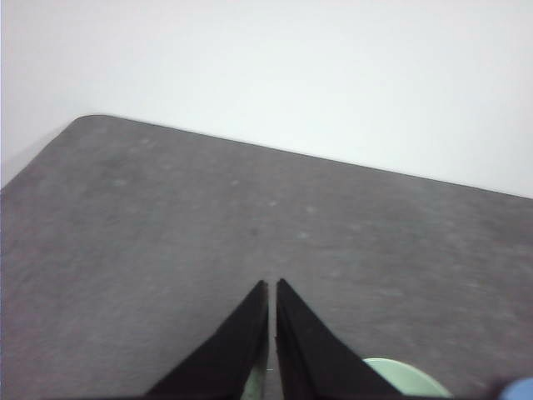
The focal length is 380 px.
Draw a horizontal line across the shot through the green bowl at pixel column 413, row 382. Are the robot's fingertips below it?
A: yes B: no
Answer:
B
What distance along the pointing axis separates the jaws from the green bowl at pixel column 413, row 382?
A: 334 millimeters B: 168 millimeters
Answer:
B
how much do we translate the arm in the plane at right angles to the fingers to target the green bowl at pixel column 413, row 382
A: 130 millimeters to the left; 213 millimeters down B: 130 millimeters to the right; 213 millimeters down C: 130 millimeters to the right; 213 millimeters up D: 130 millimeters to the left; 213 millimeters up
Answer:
B
